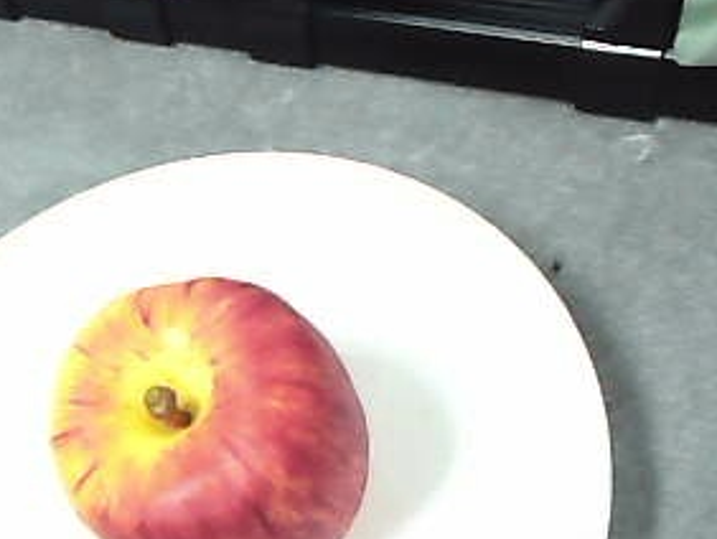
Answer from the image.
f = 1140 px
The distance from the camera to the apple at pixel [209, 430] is 23 cm.
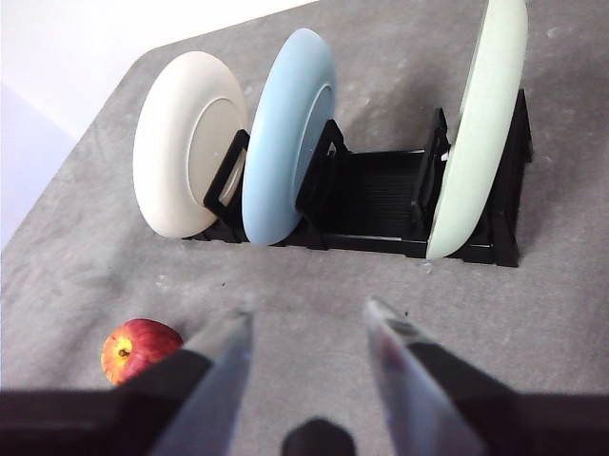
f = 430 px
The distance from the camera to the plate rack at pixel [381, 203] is 44 cm.
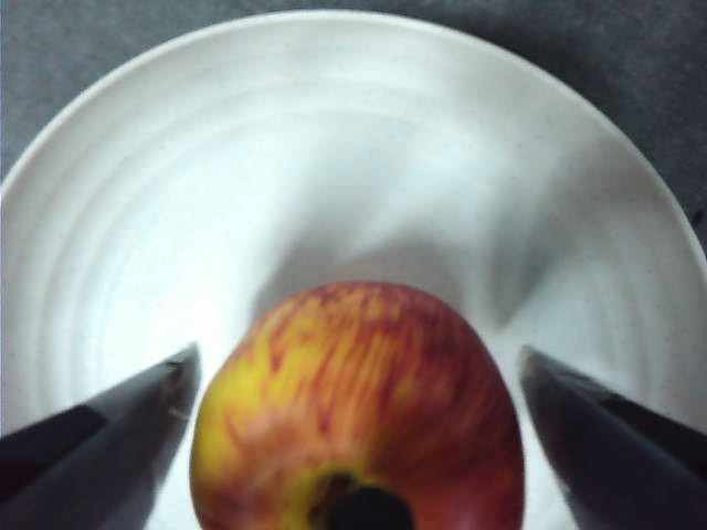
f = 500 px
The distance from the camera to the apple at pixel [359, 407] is 8 cm.
